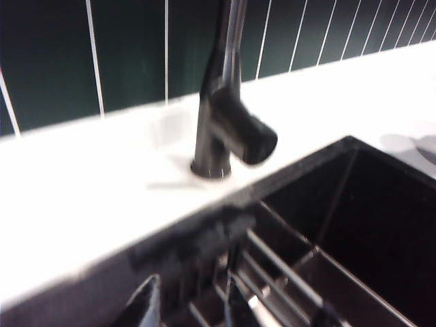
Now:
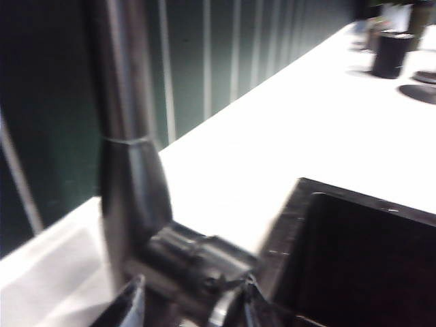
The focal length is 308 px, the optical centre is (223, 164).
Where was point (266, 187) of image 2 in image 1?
[302, 131]
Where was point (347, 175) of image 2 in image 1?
[373, 140]
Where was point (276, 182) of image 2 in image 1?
[311, 130]
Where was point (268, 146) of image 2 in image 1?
[318, 107]
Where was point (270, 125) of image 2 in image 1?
[329, 94]
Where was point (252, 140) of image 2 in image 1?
[308, 100]
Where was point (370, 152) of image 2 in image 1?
[405, 131]
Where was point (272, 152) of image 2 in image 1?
[320, 111]
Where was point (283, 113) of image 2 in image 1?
[346, 87]
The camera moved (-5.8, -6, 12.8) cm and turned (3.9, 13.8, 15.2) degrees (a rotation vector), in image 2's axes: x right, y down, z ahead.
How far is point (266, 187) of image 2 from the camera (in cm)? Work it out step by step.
Same point in image 1: (302, 131)
Lens distortion: small
Without the rotation = (302, 131) rotated by (-3.9, -13.8, -15.2) degrees = (219, 143)
Disparity in x = 219 - 266 = -47 px
Pixels from centre = 219 - 223 = -4 px
Depth = (focal length * move right - pixels from centre * move ahead) / disparity = (308 * (-5.8) - (-4) * 12.8) / (-47) = (-1786.4 - (-51.2)) / (-47) = -1735.2 / (-47) = 36.9 cm
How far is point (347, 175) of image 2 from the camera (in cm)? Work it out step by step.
Same point in image 1: (373, 140)
Lens distortion: small
Without the rotation = (373, 140) rotated by (-3.9, -13.8, -15.2) degrees = (282, 136)
Disparity in x = 282 - 347 = -65 px
Pixels from centre = 282 - 223 = 59 px
Depth = (focal length * move right - pixels from centre * move ahead) / disparity = (308 * (-5.8) - 59 * 12.8) / (-65) = (-1786.4 - 755.2) / (-65) = -2541.6 / (-65) = 39.1 cm
